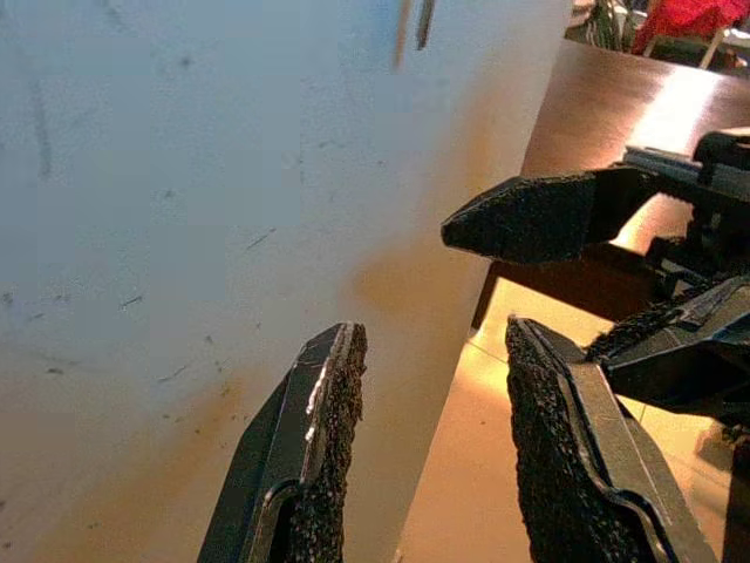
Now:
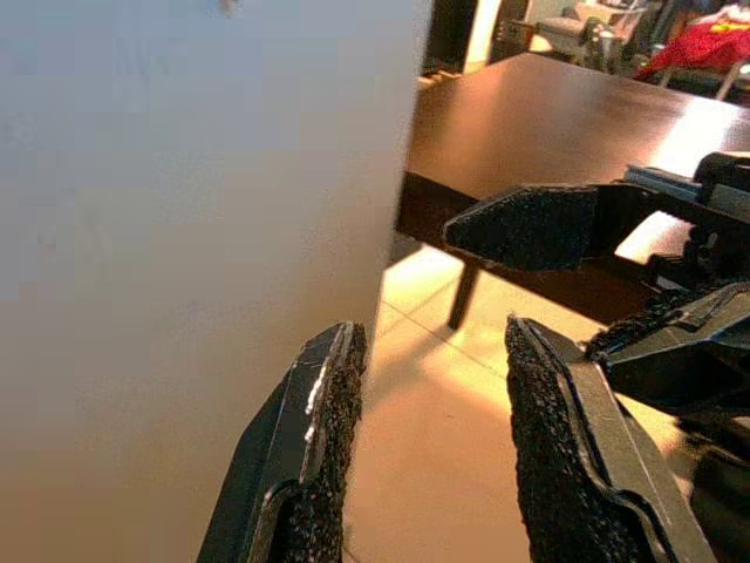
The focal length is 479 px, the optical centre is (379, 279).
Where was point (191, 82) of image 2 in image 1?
[302, 146]
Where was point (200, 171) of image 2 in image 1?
[301, 266]
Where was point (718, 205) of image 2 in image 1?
moved
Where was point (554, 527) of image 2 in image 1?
on the gripper
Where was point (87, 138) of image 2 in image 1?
[164, 270]
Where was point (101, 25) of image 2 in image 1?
[191, 81]
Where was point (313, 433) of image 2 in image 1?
on the gripper
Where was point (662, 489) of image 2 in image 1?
on the gripper
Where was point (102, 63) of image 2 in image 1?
[190, 146]
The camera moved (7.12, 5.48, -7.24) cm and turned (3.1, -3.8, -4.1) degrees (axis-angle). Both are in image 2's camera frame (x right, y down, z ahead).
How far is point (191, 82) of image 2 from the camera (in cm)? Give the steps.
Match in image 1: (302, 146)
Lens distortion: small
Corrected for the turn = (302, 146) rotated by (-3.1, 3.8, 4.1) degrees = (344, 171)
Parallax in x = 344 − 191 = 153 px
Pixels from centre = 344 − 379 = -35 px
Depth = (focal length × move right − pixels from centre × move ahead) ÷ parallax = (479 × 7.12 − (-35) × (-7.24)) ÷ 153 = (3410.48 − 253.4) ÷ 153 = 3157.08 ÷ 153 = 20.6 cm
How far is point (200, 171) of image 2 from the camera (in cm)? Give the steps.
Match in image 1: (301, 266)
Lens distortion: small
Corrected for the turn = (301, 266) rotated by (-3.1, 3.8, 4.1) degrees = (334, 288)
Parallax in x = 334 − 200 = 134 px
Pixels from centre = 334 − 379 = -45 px
Depth = (focal length × move right − pixels from centre × move ahead) ÷ parallax = (479 × 7.12 − (-45) × (-7.24)) ÷ 134 = (3410.48 − 325.8) ÷ 134 = 3084.68 ÷ 134 = 23.0 cm
